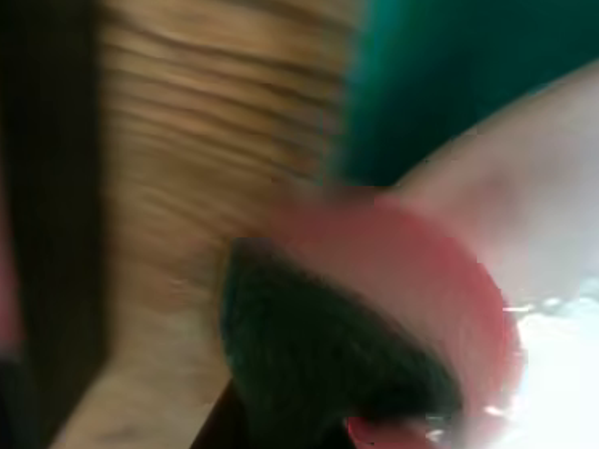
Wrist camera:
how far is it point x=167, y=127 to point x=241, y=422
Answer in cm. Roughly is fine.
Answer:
approximately 8 centimetres
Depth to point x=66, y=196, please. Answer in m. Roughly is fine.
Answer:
approximately 0.13 metres
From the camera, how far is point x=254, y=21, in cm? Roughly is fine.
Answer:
approximately 10 centimetres
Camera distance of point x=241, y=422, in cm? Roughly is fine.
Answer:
approximately 7 centimetres
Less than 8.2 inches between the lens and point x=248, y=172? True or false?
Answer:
true
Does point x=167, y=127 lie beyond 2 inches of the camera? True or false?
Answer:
true
